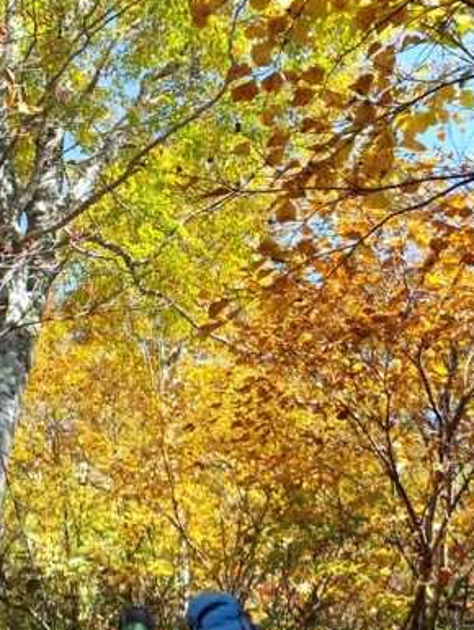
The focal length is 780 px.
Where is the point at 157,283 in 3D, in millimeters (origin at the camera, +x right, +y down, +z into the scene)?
(-901, -366, 8864)

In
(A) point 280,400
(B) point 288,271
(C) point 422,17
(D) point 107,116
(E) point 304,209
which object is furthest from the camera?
(D) point 107,116

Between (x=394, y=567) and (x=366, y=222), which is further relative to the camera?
(x=394, y=567)

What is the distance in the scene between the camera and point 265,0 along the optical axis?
246 cm

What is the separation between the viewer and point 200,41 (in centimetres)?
772

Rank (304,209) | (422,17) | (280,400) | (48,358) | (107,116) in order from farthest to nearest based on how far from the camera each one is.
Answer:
(48,358) > (107,116) > (280,400) > (304,209) > (422,17)

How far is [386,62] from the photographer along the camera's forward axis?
2745 mm

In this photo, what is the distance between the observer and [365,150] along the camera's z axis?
9.68 feet

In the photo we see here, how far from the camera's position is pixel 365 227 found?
5.14 m

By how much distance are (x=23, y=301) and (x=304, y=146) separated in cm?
449

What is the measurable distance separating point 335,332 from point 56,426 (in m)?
7.15

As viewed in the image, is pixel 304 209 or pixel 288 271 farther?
pixel 304 209

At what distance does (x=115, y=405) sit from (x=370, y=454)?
18.5 feet

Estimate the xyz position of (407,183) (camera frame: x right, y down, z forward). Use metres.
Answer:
(0.53, -0.41, 2.47)

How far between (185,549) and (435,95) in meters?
6.55

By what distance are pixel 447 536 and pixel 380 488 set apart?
2.16 ft

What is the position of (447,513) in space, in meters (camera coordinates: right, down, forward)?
(1.35, 1.26, 5.63)

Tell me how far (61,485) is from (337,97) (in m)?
7.99

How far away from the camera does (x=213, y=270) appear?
9052 millimetres

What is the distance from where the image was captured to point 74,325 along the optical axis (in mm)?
10589

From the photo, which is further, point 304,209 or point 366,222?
point 366,222

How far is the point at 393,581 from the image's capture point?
684 centimetres

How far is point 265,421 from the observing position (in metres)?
6.26
